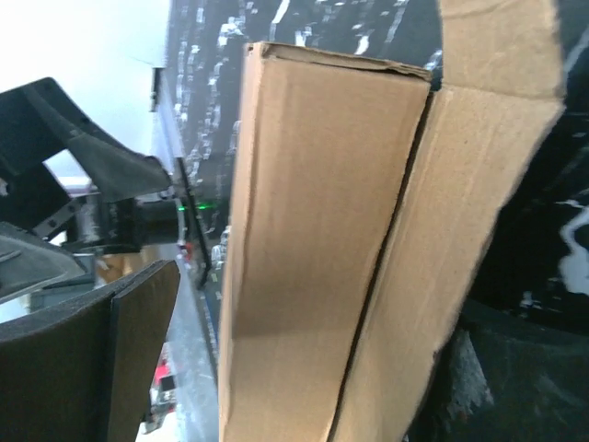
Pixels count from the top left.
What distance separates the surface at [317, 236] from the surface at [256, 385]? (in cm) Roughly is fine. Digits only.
7
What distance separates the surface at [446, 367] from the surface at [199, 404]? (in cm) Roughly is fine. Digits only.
57
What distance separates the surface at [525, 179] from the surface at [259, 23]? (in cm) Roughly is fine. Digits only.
23
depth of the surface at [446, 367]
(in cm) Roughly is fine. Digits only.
9
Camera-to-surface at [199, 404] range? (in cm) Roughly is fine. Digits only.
57
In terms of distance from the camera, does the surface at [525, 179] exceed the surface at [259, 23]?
no
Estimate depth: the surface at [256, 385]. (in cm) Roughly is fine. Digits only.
14
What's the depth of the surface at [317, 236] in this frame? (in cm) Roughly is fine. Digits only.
12
